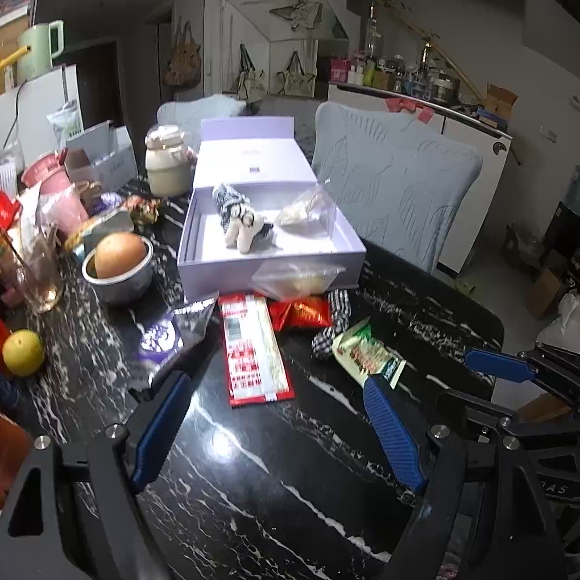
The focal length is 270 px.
When the wrist drifts right in the image from above the long red packet located at column 254, row 353, is it going away from or toward the purple wrapper?
away from
In a horizontally mirrored copy of this shot, the purple wrapper sits on which side of the long red packet located at column 254, row 353, right or left?
right
